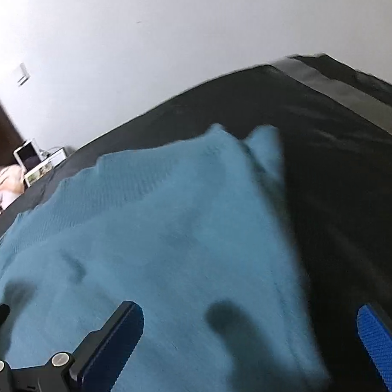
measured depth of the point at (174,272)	7.0in.
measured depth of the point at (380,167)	6.9in.
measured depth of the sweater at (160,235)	8.4in.
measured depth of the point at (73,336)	6.8in.
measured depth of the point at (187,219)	8.3in.
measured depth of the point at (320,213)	6.7in.
